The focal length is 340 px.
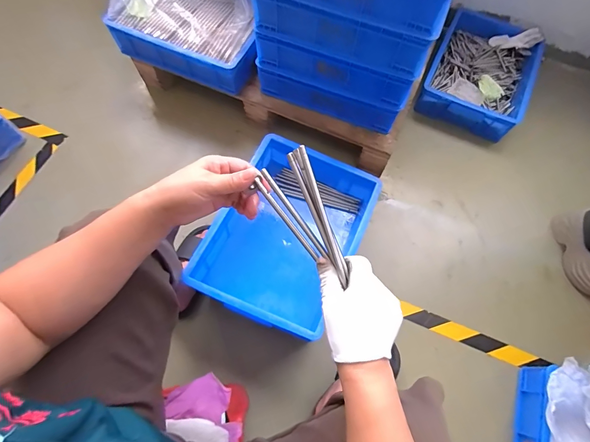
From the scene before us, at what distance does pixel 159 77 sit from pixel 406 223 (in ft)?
3.099

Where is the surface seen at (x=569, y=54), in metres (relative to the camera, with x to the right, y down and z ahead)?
(0.994, -0.605, 1.221)

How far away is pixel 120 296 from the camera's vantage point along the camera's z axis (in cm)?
43.0

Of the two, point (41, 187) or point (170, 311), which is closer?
point (170, 311)

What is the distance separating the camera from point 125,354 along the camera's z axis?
1.436 feet

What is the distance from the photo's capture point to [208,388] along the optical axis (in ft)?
2.007

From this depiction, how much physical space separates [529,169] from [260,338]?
3.184 feet

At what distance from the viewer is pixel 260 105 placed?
39.21 inches

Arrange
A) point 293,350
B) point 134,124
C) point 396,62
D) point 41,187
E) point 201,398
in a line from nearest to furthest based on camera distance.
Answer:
point 201,398 → point 396,62 → point 293,350 → point 41,187 → point 134,124

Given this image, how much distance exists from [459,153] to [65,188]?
1.282 m

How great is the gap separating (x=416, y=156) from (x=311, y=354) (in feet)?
2.382

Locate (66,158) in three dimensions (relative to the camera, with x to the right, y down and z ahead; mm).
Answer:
(-735, -203, 1083)

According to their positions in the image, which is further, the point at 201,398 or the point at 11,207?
the point at 11,207

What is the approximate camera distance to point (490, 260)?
97.6cm

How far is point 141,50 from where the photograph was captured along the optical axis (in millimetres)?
1027

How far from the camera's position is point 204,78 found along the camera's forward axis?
101.4 centimetres

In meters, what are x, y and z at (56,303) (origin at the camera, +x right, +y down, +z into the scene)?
(-0.256, 0.088, 0.362)

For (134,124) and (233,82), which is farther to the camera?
(134,124)

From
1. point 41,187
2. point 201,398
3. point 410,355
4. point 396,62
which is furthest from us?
point 41,187

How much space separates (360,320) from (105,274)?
28.6 cm

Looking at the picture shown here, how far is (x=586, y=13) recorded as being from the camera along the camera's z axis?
115.2 centimetres

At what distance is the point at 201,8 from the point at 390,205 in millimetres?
829

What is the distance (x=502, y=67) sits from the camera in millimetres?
1157
